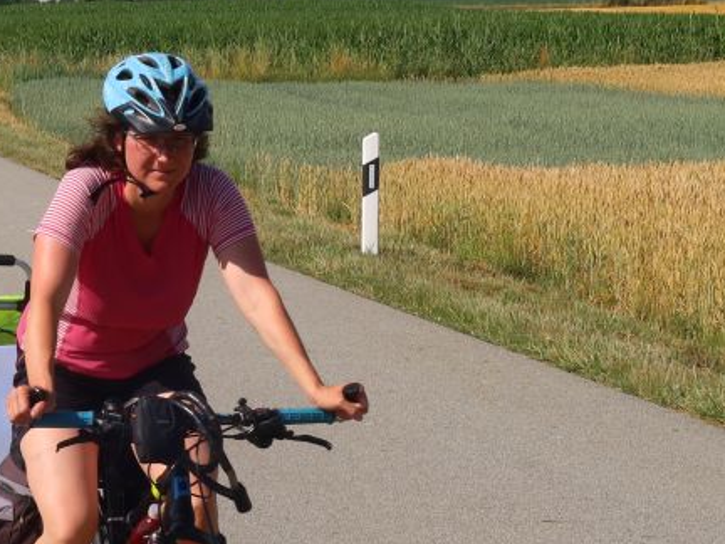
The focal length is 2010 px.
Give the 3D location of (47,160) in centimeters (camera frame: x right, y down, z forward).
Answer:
(-377, -135, 2408)

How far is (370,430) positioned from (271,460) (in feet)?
2.09

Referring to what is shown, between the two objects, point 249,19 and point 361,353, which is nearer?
point 361,353

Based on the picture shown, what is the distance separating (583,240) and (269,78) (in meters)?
36.8

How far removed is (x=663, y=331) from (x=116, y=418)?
8530 millimetres

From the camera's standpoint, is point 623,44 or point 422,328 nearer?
point 422,328

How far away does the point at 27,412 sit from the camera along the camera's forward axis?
425 cm

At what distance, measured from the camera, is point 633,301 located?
13.7 meters

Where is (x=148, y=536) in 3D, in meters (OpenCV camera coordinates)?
(-0.47, 0.58, 4.37)

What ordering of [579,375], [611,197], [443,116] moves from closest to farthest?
[579,375] < [611,197] < [443,116]

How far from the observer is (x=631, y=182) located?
17346 millimetres

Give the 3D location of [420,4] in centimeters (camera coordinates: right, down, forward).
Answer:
(207, -981, 7550)

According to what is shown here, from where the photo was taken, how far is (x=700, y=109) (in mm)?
37669

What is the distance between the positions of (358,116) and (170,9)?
3760 cm

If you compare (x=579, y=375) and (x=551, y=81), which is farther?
(x=551, y=81)

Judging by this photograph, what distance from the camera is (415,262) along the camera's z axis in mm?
15458

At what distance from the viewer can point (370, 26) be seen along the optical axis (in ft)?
187

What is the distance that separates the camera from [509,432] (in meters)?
9.37

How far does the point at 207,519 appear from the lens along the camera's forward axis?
4.46 m

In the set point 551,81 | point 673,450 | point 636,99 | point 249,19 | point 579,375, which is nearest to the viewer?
point 673,450

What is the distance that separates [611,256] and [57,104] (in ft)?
70.2

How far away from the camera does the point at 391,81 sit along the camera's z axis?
173 feet

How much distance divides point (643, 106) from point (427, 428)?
29.9m
